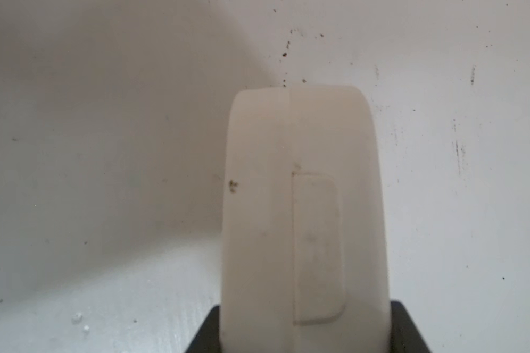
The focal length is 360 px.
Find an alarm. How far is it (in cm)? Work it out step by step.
Position in the image: (306, 254)
Edges: (222, 263), (386, 261)
Apparent size = sqrt((386 - 222)^2 + (263 - 261)^2) = 164 px
Real size: about 3.7 cm
Depth = focal length * real size / apparent size = 360 * 3.7 / 164 = 8.1 cm
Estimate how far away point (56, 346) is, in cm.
13.0
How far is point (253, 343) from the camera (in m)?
0.08
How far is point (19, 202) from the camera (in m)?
0.13
